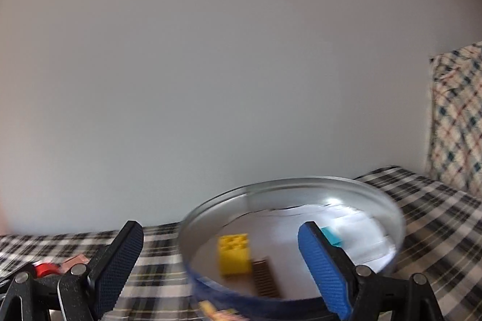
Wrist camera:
- I'd like to know the width of the yellow brick located at [234, 254]. Answer in a sentence.
- From the image, the width of the yellow brick located at [234, 254] is estimated at 33 millimeters.
- So how far away from us is the yellow brick located at [234, 254] in this picture? Answer in a sentence.
- The distance between the lens and the yellow brick located at [234, 254] is 220 millimeters.
- Work out how far the yellow brick located at [234, 254] is from the tin located at [289, 308]. Answer in a sentence.
- The Euclidean distance from the yellow brick located at [234, 254] to the tin located at [289, 308] measures 107 millimeters.
- Tell me the distance from the viewpoint to the tin located at [289, 308]. Answer in a sentence.
- Judging by eye, the tin located at [289, 308] is 118 millimeters from the camera.
